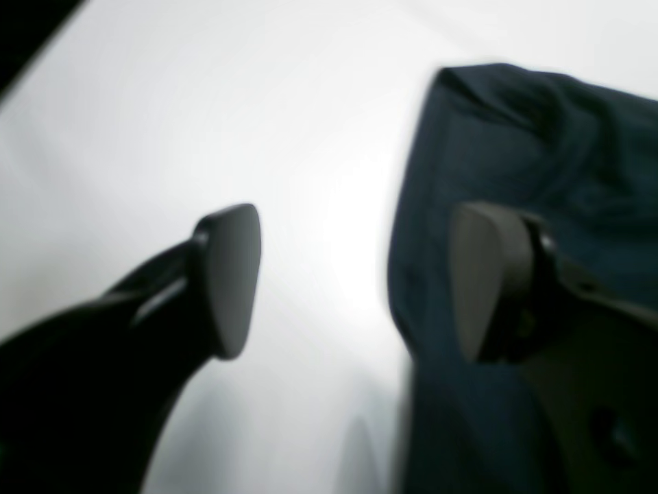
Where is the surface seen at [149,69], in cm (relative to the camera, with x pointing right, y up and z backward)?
(-12.3, 12.3, -26.9)

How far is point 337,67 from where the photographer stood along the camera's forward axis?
261 mm

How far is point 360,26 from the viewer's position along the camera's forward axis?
0.28m

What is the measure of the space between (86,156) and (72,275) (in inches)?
3.13

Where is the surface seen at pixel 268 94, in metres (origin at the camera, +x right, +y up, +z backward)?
(-0.040, 0.101, -0.253)

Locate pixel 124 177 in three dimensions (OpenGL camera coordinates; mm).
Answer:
(-119, 40, -228)

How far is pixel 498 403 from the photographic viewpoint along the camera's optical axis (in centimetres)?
16.2

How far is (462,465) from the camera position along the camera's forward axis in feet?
0.50

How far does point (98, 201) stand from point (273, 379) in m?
0.14

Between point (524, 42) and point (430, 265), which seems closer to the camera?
point (430, 265)

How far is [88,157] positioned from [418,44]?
0.761ft

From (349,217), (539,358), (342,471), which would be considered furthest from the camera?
(349,217)

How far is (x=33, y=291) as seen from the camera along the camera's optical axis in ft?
0.65

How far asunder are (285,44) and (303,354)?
0.723ft

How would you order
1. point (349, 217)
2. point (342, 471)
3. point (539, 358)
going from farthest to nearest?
point (349, 217) > point (342, 471) > point (539, 358)

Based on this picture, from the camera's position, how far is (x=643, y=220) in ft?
0.61

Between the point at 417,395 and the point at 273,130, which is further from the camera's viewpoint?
the point at 273,130

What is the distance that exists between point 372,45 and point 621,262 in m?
0.21

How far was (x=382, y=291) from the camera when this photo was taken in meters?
0.19

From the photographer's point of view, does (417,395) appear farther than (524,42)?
No

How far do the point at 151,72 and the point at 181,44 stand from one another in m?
0.03

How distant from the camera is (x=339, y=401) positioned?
0.17m

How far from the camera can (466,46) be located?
266mm
